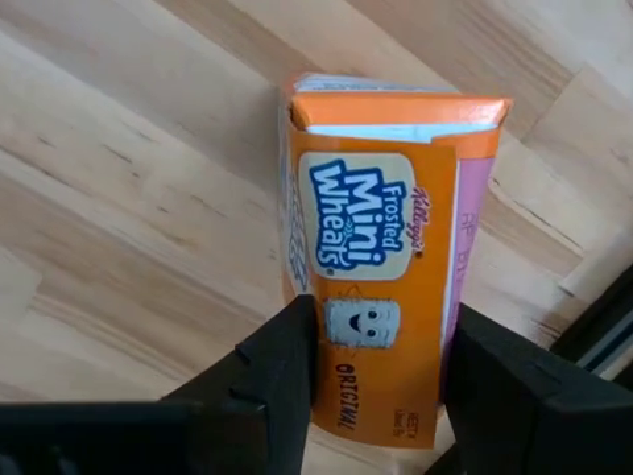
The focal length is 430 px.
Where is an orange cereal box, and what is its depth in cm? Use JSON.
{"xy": [389, 144], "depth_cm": 7.3}
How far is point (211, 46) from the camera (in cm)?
17.9
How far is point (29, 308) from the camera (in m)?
0.216
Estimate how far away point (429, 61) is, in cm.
18.9
